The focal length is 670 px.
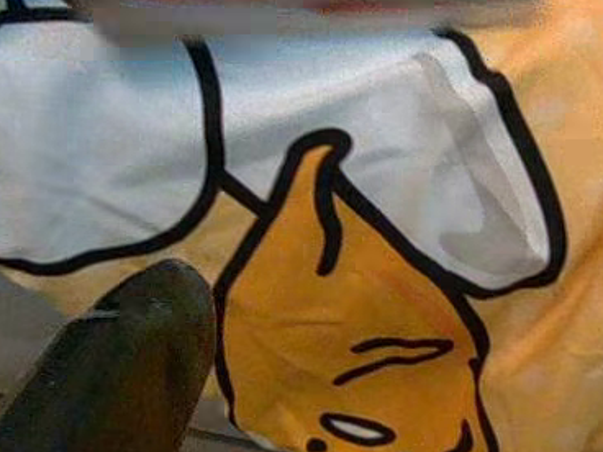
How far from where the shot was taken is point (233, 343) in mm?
249

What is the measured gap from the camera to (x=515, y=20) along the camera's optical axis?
19.9 centimetres

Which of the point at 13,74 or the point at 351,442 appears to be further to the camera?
the point at 351,442

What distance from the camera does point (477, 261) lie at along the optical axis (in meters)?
0.212

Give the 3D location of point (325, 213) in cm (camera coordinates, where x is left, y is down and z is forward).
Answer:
(-0.8, -0.4, 21.5)

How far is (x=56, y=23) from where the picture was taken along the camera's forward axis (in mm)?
211

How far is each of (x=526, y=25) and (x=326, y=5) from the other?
0.061 meters

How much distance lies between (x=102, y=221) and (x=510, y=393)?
153 mm

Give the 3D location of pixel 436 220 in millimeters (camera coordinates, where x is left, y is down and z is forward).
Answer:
(-43, -2, 209)

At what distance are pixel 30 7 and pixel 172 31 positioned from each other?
4.3 cm

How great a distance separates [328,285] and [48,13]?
121 millimetres

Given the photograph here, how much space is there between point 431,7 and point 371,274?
8.8 centimetres

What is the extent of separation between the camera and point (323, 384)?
0.260 m

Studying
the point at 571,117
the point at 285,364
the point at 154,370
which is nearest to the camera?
the point at 154,370

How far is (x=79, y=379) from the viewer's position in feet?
0.228

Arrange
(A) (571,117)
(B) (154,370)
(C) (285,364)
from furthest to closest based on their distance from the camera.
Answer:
1. (C) (285,364)
2. (A) (571,117)
3. (B) (154,370)

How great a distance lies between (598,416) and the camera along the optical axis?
0.227 metres

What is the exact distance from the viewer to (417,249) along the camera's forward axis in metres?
0.215

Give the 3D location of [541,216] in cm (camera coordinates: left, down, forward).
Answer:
(-7.5, -0.3, 20.1)

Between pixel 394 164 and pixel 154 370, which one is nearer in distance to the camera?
pixel 154 370

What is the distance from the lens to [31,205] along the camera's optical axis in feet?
0.744

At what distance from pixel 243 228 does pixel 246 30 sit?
0.204 feet

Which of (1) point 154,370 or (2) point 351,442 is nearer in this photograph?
(1) point 154,370
